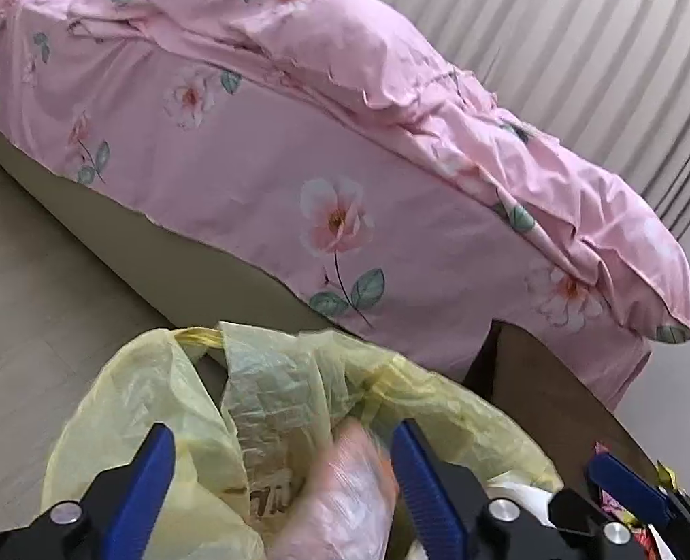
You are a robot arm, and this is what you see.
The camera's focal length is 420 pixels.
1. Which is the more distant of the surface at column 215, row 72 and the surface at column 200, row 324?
Probably the surface at column 200, row 324.
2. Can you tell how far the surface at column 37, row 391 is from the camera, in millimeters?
590 mm from the camera.
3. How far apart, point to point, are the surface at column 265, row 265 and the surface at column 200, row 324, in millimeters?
218 mm or so.
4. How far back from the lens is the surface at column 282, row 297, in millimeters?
About 647 mm from the camera.
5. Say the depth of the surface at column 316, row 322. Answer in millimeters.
That's 632 mm.
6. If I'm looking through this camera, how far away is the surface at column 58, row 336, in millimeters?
The surface at column 58, row 336 sits about 693 mm away.
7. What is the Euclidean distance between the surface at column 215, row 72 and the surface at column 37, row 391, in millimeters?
It's about 634 mm.
